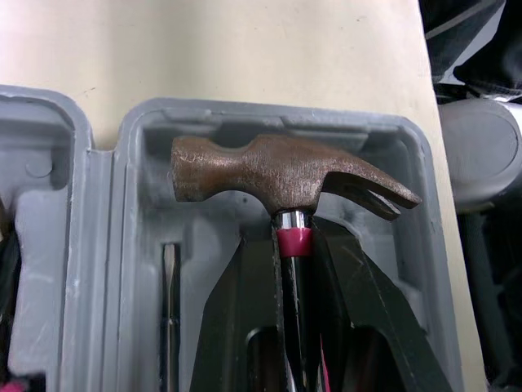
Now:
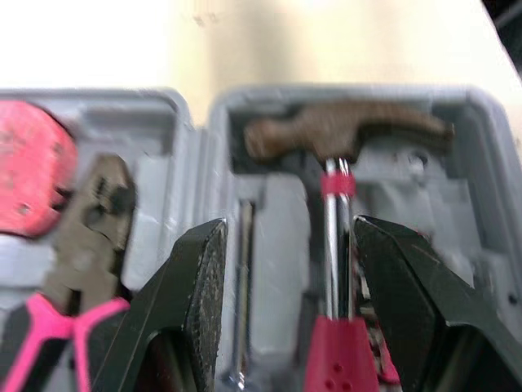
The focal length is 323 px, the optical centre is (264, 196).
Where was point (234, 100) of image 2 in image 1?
[152, 117]
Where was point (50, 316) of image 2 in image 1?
out of view
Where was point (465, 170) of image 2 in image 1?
hidden
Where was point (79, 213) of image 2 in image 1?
out of view
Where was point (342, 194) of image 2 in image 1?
moved
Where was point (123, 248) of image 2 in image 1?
[6, 323]
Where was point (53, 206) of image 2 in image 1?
out of view
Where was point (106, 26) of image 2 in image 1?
out of view
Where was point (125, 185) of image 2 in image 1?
[1, 234]
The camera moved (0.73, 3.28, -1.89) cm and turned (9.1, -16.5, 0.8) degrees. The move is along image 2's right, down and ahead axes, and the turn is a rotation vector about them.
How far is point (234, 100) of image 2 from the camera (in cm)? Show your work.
Match in image 1: (152, 117)
Lens distortion: small
Corrected for the turn = (152, 117) rotated by (-9.1, 16.5, -0.8) degrees = (250, 174)
Disparity in y = 174 - 100 = 74 px
Pixels from centre = 174 - 196 = -22 px
Depth = (focal length * move down - pixels from centre * move ahead) / disparity = (323 * 3.28 - (-22) * (-1.89)) / 74 = (1059.44 - 41.58) / 74 = 1017.86 / 74 = 13.8 cm
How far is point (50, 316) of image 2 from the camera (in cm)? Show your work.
Match in image 1: out of view, so can't triangulate
Depth by eye ~ 10.8 cm
